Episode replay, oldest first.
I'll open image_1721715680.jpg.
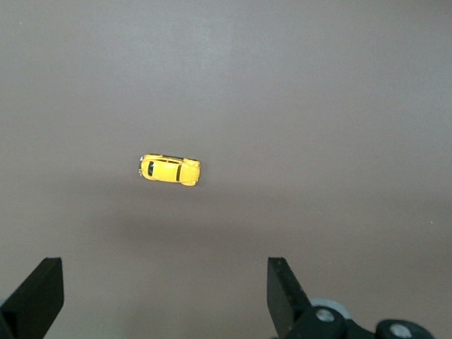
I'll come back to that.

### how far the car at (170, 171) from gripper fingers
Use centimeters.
44.3 centimeters

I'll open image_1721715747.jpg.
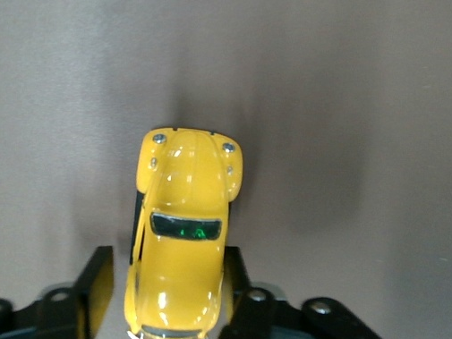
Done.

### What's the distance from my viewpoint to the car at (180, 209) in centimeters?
13.7 centimeters

